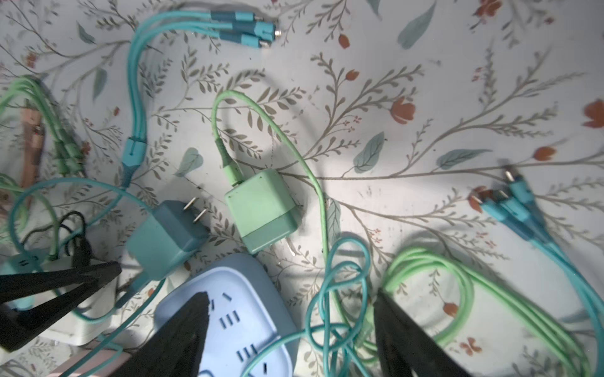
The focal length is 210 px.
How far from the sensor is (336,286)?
0.144 m

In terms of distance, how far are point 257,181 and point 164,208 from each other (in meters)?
0.078

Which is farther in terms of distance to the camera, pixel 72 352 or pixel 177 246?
pixel 72 352

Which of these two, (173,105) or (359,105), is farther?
(173,105)

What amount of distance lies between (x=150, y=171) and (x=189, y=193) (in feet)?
0.143

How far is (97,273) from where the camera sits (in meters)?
0.165

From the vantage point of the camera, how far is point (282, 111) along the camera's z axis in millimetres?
165

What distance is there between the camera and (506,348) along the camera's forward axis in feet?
0.464

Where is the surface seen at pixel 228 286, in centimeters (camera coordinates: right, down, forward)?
(-4.5, 6.8, 15.0)

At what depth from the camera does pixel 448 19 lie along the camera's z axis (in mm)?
137

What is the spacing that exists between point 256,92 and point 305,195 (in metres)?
0.085

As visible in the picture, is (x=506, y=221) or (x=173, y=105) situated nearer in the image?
(x=506, y=221)

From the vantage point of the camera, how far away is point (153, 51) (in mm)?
186

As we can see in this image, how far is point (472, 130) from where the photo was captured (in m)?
0.138

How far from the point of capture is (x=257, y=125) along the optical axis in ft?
0.558

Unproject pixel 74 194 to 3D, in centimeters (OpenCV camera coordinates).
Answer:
(-22.2, 1.1, 21.7)

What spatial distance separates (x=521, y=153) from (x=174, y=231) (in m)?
0.239
